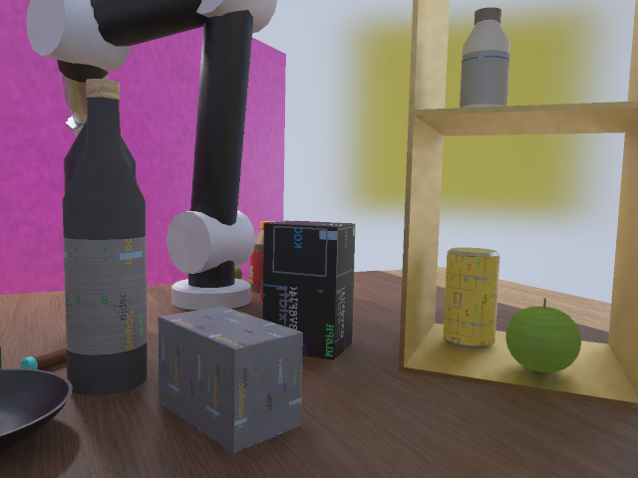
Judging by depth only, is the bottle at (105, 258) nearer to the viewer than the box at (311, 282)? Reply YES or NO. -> YES.
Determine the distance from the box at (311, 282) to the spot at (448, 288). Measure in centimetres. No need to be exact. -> 18
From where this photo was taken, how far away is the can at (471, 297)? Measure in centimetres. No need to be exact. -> 63
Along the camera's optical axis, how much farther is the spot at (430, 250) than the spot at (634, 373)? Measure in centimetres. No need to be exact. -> 17
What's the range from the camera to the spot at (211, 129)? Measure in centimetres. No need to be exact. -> 80
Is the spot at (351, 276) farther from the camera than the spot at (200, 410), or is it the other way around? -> spot at (351, 276)
